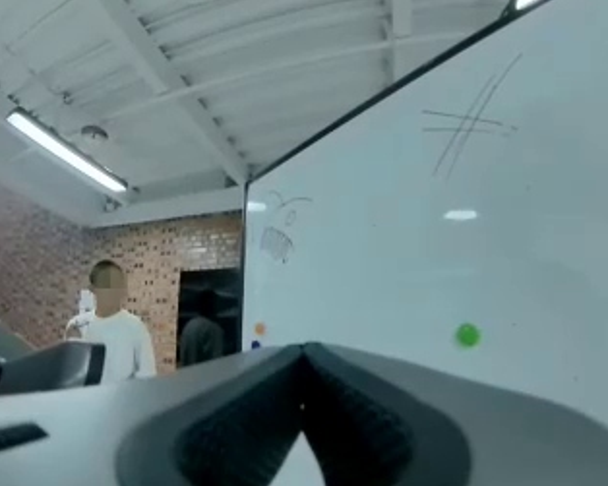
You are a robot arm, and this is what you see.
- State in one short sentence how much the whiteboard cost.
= The photo can't tell me what the whiteboard cost.
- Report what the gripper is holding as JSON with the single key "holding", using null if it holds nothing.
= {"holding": null}
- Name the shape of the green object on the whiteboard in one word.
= Round
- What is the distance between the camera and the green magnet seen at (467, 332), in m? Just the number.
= 0.352
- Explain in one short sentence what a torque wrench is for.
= A torque wrench tightens a bolt or nut to a specific torque.
